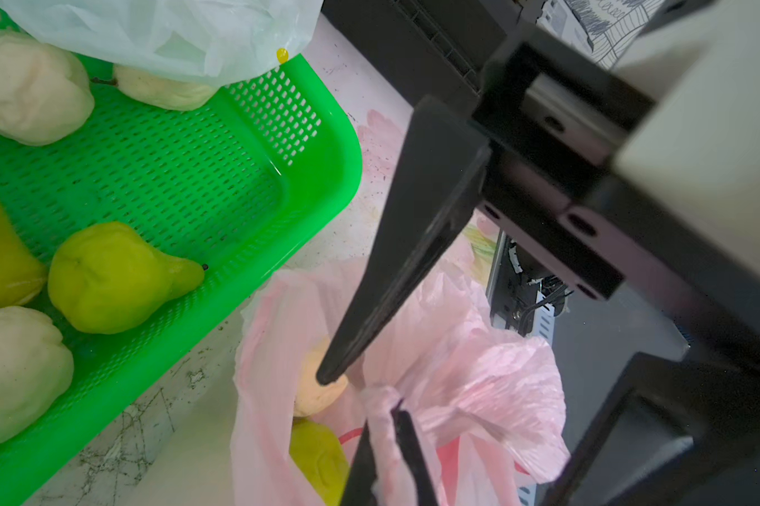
<question>pointing at the green pear near (318,462): required horizontal and vertical move
Roughly is fine.</question>
<answer>I'd say 5 cm left and 18 cm down.</answer>
<question>What's the distance from my viewpoint to the green basket near (208,175)? Roughly is fine.</question>
<answer>Maybe 35 cm.</answer>
<question>Would the hand remain short of the green pear near (318,462) following a 6 cm forward move along its axis? Answer yes or no.</question>
<answer>Yes</answer>
